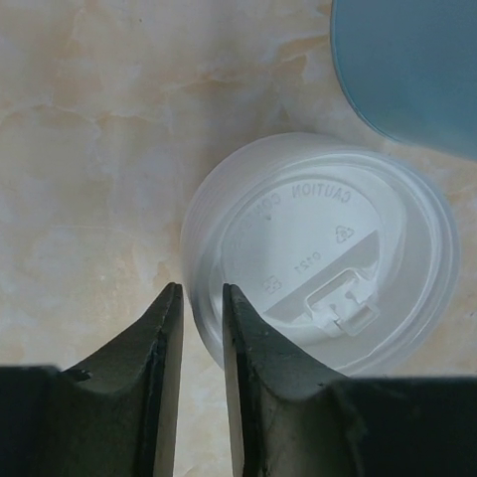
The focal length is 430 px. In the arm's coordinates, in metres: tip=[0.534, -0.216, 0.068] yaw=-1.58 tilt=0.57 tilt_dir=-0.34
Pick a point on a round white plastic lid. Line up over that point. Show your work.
Round white plastic lid: pixel (324, 249)
Where the gripper would land: (201, 294)
Gap right in the image ≈ 0.045 m
Gap up in the image ≈ 0.012 m
Image right, in the arm's axes = (cos(yaw), sin(yaw)) = (cos(-1.58), sin(-1.58)) = (-0.009, -1.000)
Image up, in the arm's axes = (-sin(yaw), cos(yaw)) = (1.000, -0.009)
Move = gap right × image right + gap up × image up = 0.045 × (-0.009, -1.000) + 0.012 × (1.000, -0.009) = (0.012, -0.045) m
Target = tip + move = (0.534, -0.216) + (0.012, -0.045) = (0.546, -0.261) m
Length of the move = √(0.012² + (-0.045)²) = 0.047 m
Already lined up (within 0.02 m)? 0.047 ≥ 0.02, so no
